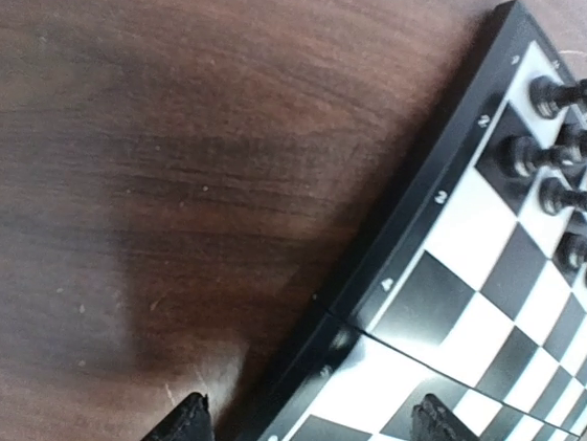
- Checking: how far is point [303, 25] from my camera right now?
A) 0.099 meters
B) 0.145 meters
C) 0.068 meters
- A)
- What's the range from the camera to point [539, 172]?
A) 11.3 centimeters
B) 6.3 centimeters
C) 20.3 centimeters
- A)
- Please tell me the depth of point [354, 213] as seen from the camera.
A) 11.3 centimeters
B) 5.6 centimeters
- A)
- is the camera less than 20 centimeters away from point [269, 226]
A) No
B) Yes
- B)
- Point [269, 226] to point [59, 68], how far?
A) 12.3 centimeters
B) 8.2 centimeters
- B)
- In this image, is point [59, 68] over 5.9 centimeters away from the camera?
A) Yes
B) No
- A)
